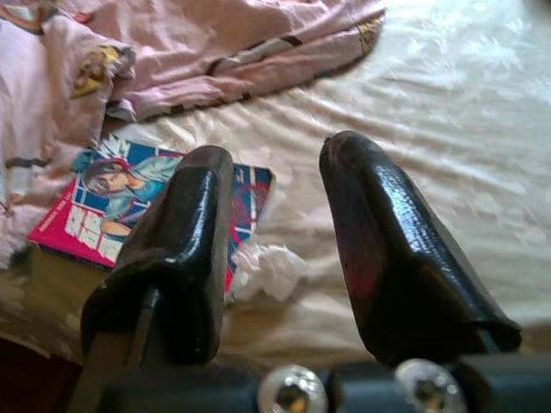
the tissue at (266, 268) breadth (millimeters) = 63
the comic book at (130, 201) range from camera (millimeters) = 357
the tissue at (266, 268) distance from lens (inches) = 11.7
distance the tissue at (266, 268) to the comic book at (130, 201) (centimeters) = 16.5
